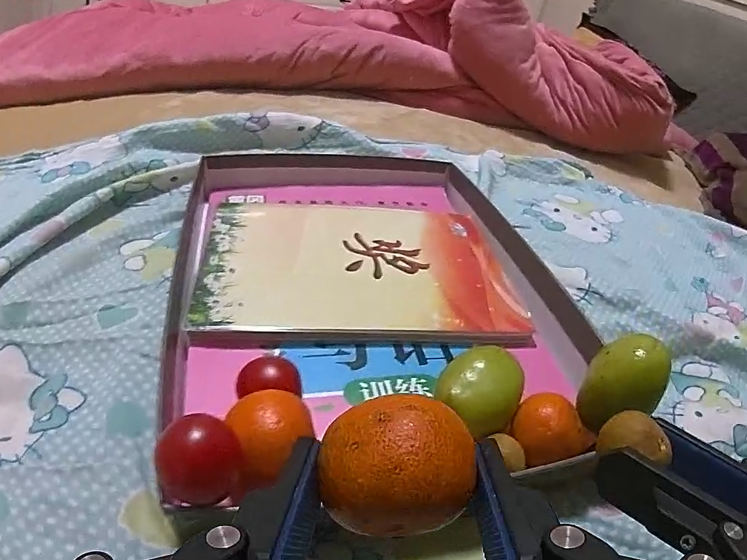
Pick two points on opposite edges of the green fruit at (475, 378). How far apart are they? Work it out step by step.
Actual size ≈ 3.7 cm
Opposite edges: (454, 357), (512, 415)
Apparent size = √((512 − 454)² + (415 − 357)²) = 82 px
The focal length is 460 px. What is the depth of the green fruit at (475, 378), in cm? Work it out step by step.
Distance = focal length × actual size ÷ apparent size = 460 × 3.7 ÷ 82 = 20.8 cm
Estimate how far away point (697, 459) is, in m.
0.132
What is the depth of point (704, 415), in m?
0.255
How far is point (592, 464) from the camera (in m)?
0.192
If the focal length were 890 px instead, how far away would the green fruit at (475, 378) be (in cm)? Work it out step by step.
Distance = focal length × actual size ÷ apparent size = 890 × 3.7 ÷ 82 = 40.2 cm
